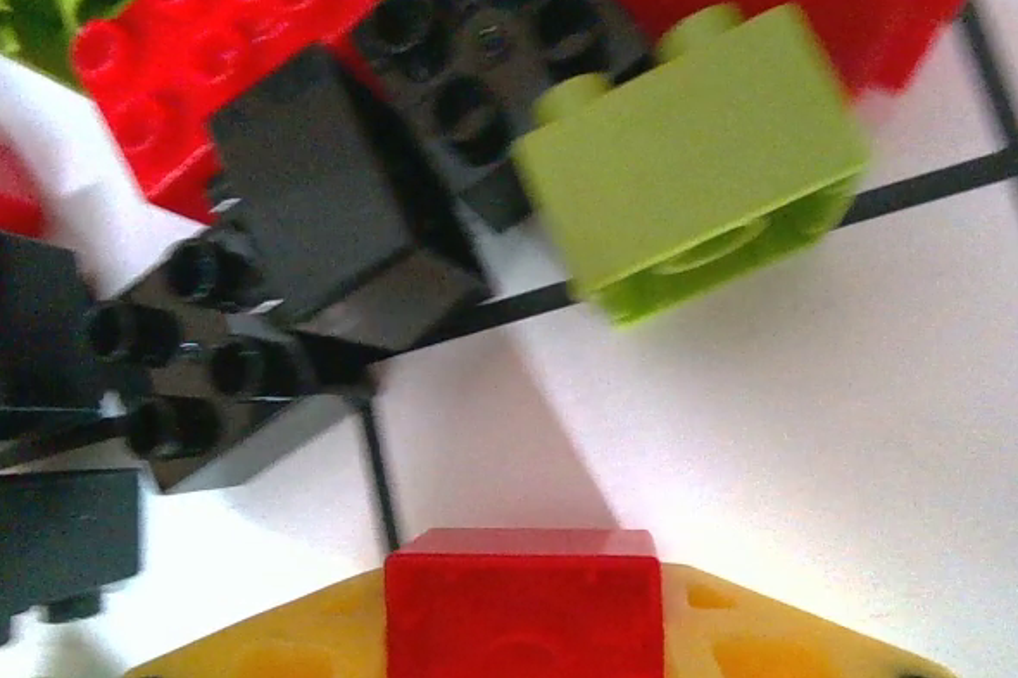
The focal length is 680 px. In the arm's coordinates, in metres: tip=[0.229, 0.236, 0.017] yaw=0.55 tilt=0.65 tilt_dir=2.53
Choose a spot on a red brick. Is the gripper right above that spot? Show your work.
Red brick: at (523, 618)
Spot straight below the gripper: (525, 609)
Gap right in the image ≈ 0.006 m
Gap up in the image ≈ 0.004 m
Image right, in the arm's axes = (cos(yaw), sin(yaw)) = (cos(0.55), sin(0.55)) = (0.853, 0.523)
Image up, in the arm's axes = (-sin(yaw), cos(yaw)) = (-0.523, 0.853)
Move = gap right * image right + gap up * image up = 0.006 * (0.853, 0.523) + 0.004 * (-0.523, 0.853) = (0.003, 0.007) m
Target = tip + move = (0.229, 0.236) + (0.003, 0.007) = (0.232, 0.243) m
Length of the move = sqrt(0.003^2 + 0.007^2) = 0.008 m
Lined up (within 0.02 m)? 0.008 < 0.02, so yes
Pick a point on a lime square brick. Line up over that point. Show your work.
Lime square brick: at (694, 150)
Spot straight below the gripper: (525, 609)
Gap right in the image ≈ 0.026 m
Gap up in the image ≈ 0.052 m
Image right, in the arm's axes = (cos(yaw), sin(yaw)) = (cos(0.55), sin(0.55)) = (0.853, 0.523)
Image up, in the arm's axes = (-sin(yaw), cos(yaw)) = (-0.523, 0.853)
Move = gap right * image right + gap up * image up = 0.026 * (0.853, 0.523) + 0.052 * (-0.523, 0.853) = (-0.005, 0.058) m
Target = tip + move = (0.229, 0.236) + (-0.005, 0.058) = (0.224, 0.294) m
Length of the move = sqrt((-0.005)^2 + 0.058^2) = 0.058 m
Lined up before moving (within 0.02 m)? 0.058 >= 0.02, so no
